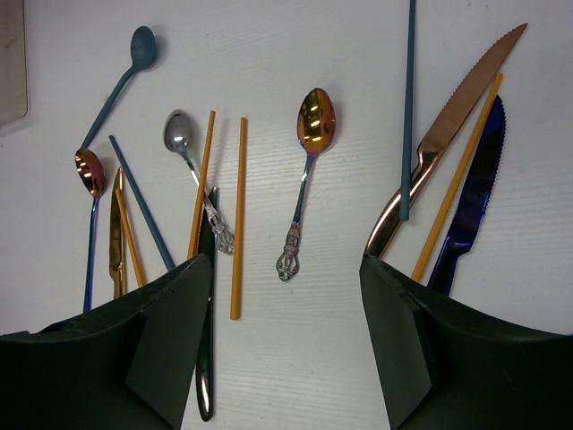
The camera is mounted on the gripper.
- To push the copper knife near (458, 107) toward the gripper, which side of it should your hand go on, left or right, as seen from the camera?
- Right
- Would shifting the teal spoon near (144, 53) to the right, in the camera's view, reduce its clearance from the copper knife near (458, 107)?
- Yes
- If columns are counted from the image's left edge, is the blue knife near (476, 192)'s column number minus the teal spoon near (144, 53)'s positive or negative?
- Positive
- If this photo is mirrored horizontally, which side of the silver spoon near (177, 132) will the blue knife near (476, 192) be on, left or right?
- Left
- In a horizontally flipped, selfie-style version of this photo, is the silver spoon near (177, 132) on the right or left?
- Right
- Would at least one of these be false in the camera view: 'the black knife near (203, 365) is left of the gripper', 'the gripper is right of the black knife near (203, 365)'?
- No
